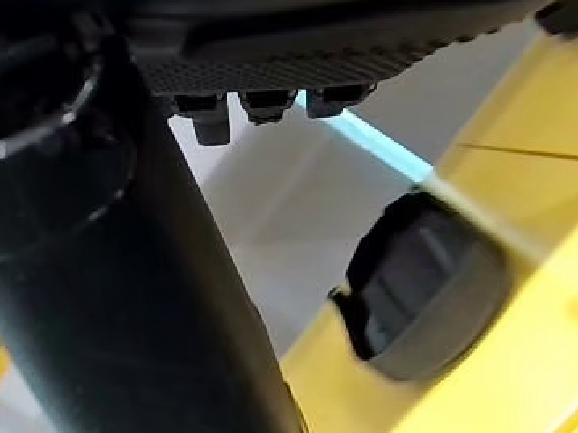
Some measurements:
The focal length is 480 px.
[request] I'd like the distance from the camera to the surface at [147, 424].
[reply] The surface at [147, 424] sits about 6.9 centimeters away.
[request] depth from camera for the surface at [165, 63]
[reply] The camera is 6.4 centimeters from the surface at [165, 63].
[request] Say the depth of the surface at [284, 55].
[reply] Around 6.8 centimeters.
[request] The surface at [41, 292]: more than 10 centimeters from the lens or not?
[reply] No.
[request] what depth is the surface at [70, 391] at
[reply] Close to 6.4 centimeters.
